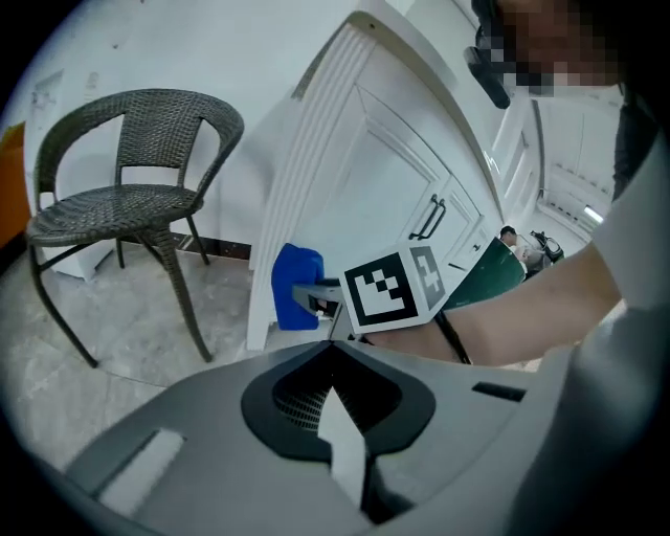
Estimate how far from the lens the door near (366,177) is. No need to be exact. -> 244 millimeters
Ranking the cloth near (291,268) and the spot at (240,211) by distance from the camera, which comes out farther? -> The spot at (240,211)
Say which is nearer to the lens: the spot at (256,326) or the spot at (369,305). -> The spot at (369,305)
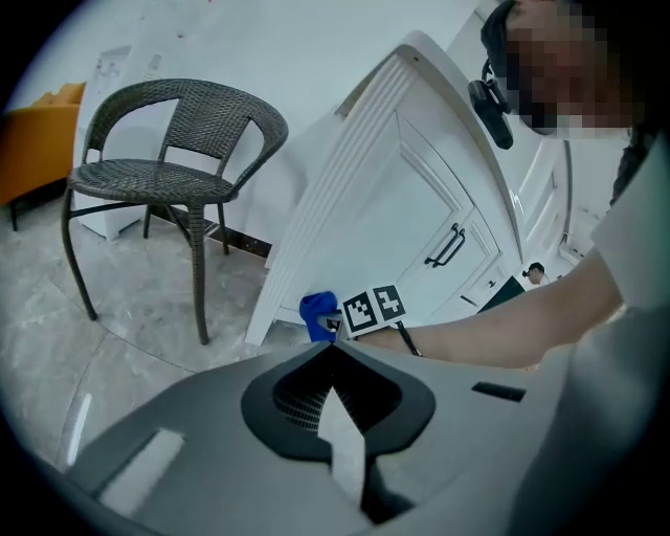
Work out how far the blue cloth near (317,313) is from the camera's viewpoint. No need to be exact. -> 351 millimeters
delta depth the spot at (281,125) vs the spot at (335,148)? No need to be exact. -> 146 millimeters
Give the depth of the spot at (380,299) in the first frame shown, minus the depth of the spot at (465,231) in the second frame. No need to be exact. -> -214 millimeters
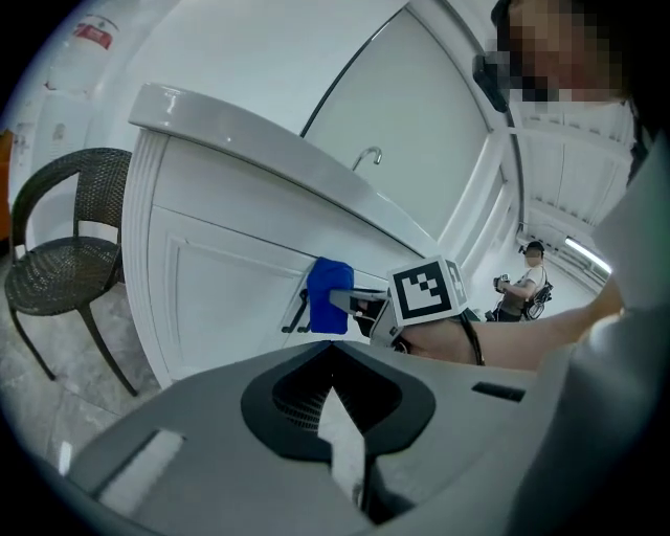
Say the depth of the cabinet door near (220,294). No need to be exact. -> 235 millimeters
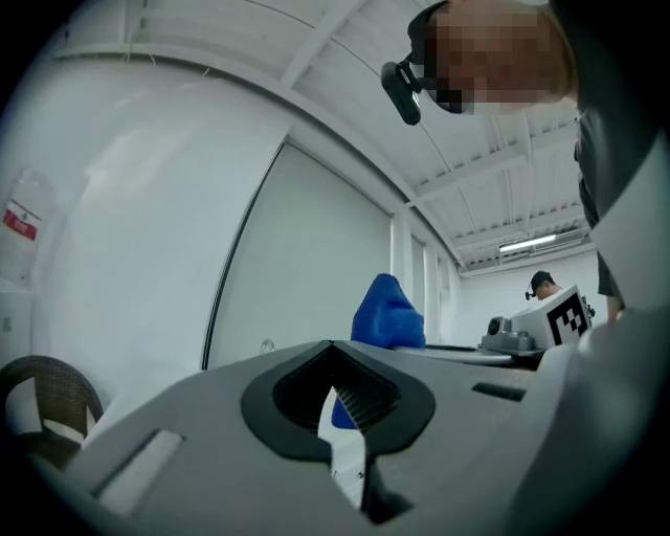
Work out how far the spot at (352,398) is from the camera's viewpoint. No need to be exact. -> 82 millimeters
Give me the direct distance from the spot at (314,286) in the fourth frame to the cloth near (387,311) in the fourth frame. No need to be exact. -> 995 millimeters
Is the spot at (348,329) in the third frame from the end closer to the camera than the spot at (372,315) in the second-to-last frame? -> No
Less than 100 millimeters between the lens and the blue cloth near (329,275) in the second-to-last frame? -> No
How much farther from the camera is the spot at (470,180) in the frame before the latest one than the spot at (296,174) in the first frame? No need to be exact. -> 1048 millimeters
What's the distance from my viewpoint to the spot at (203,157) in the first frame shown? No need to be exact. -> 431 millimeters
